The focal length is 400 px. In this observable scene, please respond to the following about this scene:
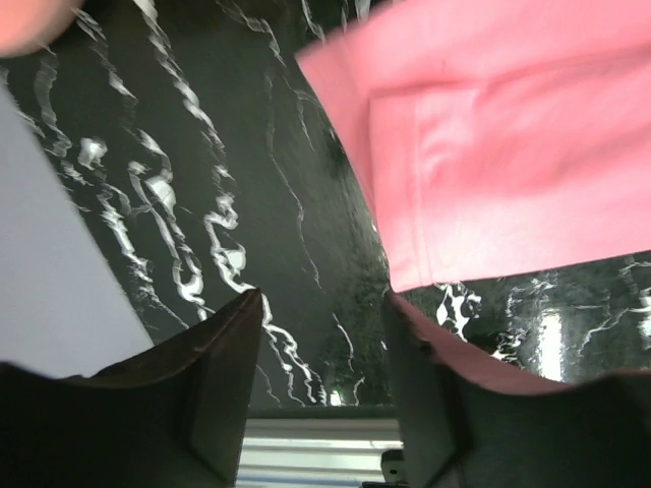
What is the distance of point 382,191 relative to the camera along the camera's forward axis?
0.198m

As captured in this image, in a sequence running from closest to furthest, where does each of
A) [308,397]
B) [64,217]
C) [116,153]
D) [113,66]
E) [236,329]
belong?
[236,329] < [113,66] < [116,153] < [64,217] < [308,397]

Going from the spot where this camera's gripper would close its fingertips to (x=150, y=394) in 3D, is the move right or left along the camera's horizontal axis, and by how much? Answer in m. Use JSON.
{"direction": "left", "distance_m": 0.022}

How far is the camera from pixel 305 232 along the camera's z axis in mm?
242

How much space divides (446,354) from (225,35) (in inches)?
7.31

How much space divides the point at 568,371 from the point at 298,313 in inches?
7.13

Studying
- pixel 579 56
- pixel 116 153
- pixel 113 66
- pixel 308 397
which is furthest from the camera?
pixel 308 397

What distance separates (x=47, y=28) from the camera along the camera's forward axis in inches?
7.43

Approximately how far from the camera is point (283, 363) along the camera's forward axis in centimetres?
30.4

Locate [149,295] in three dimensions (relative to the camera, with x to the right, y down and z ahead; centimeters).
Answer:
(-13.3, 3.6, 29.5)

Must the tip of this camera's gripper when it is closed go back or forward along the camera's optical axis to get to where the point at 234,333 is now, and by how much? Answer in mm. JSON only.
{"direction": "back", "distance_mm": 51}

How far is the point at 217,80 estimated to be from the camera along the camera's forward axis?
207 mm

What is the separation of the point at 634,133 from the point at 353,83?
12.2 centimetres

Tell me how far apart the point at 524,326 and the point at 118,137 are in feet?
0.895

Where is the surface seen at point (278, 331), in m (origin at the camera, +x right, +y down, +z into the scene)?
(-0.035, 0.061, 0.288)

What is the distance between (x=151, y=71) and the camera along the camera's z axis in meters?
0.212

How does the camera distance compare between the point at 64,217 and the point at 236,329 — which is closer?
the point at 236,329

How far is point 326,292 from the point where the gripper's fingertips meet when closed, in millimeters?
113

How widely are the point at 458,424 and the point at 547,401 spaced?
0.076 ft

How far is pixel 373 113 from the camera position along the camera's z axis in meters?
0.184

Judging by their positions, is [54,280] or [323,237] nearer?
[323,237]

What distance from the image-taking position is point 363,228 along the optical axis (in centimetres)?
23.3

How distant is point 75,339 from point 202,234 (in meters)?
0.137

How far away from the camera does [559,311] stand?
9.24 inches

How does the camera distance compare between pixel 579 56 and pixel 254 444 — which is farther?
pixel 254 444

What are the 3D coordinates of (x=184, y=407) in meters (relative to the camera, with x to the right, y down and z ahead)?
(-0.024, 0.026, 0.065)

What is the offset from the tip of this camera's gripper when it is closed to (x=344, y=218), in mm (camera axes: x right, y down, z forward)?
(12, -37, 83)
